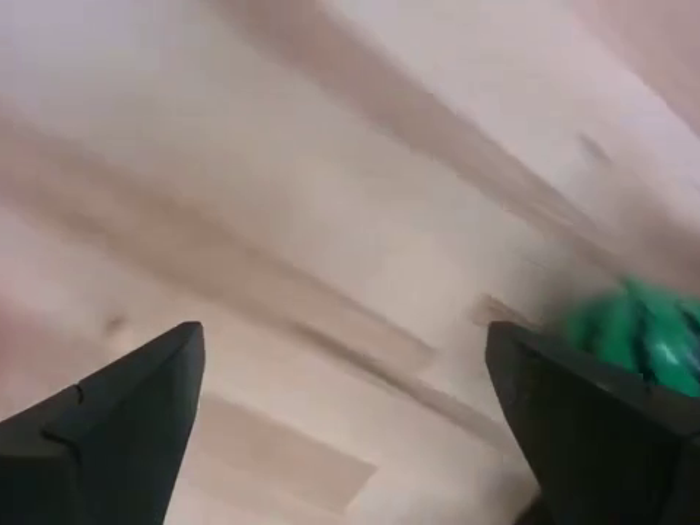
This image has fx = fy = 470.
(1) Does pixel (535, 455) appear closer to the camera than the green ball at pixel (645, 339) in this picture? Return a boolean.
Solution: true
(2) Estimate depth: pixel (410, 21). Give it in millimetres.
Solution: 142 millimetres or so.
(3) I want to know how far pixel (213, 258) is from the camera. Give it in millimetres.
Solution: Pixel (213, 258) sits about 156 millimetres away.
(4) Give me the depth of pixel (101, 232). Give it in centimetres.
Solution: 14.5 centimetres.
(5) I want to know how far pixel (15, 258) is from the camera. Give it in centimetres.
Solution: Roughly 14.2 centimetres.
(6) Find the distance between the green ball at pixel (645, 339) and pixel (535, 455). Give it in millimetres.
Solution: ~85 millimetres
